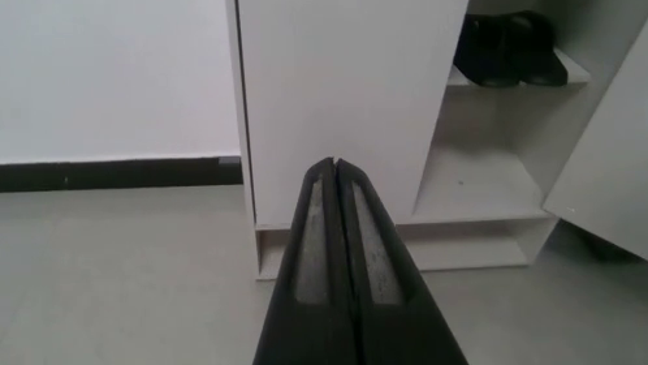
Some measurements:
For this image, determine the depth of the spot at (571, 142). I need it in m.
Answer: 0.698 m, roughly.
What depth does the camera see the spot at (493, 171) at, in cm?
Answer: It's about 82.8 cm away.
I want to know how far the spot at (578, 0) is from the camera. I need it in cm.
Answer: Maybe 68.3 cm.
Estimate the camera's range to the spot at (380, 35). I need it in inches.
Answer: That's 19.4 in.
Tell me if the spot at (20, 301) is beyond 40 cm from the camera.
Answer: Yes
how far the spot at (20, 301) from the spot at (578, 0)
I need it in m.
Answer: Approximately 1.071 m.
